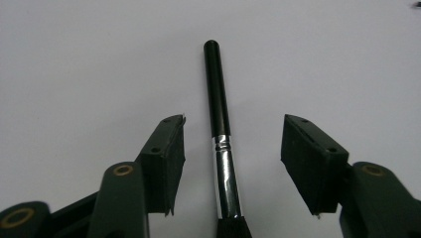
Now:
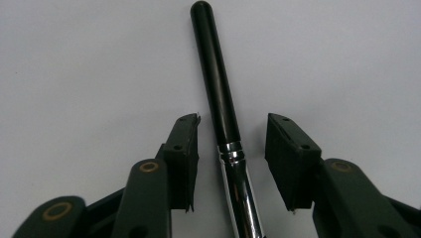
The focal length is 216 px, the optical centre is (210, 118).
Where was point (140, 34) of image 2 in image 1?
[166, 58]
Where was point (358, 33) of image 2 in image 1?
[326, 75]
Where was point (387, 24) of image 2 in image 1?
[347, 72]
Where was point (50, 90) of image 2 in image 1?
[90, 87]
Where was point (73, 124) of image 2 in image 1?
[102, 113]
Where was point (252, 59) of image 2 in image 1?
[246, 83]
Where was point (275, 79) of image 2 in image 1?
[263, 100]
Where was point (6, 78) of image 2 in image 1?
[61, 76]
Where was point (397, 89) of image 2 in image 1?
[357, 117]
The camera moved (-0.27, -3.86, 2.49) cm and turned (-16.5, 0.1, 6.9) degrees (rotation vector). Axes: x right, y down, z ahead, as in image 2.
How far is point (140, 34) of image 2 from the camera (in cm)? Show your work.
In image 1: (166, 58)
Lens distortion: small
With the camera's turn undone = (166, 58) rotated by (16.5, -0.1, -6.9) degrees = (148, -10)
Disparity in y = -10 - 34 = -44 px
Pixels from centre = -10 - 118 = -128 px
Depth = (focal length * move down - pixels from centre * move ahead) / disparity = (216 * (-3.86) - (-128) * 2.49) / (-44) = (-833.76 - (-318.72)) / (-44) = -515.04 / (-44) = 11.7 cm
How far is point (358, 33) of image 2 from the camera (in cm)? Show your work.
In image 1: (326, 75)
Lens distortion: small
With the camera's turn undone = (326, 75) rotated by (16.5, -0.1, -6.9) degrees = (329, -12)
Disparity in y = -12 - 33 = -45 px
Pixels from centre = -12 - 118 = -130 px
Depth = (focal length * move down - pixels from centre * move ahead) / disparity = (216 * (-3.86) - (-130) * 2.49) / (-45) = (-833.76 - (-323.7)) / (-45) = -510.06 / (-45) = 11.3 cm
